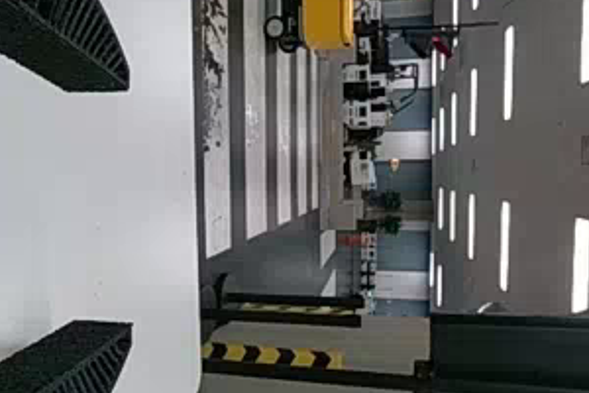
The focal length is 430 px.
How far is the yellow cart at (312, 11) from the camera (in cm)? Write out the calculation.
Physical size ≈ 59.3 cm
Edges: (281, 11), (352, 11)
Size in the image = 352 − 281 = 71 px
Depth = focal length × physical size / size in the image = 430 × 59.3 / 71 = 359.1 cm
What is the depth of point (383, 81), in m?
9.606
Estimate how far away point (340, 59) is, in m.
7.240
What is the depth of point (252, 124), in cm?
327.4
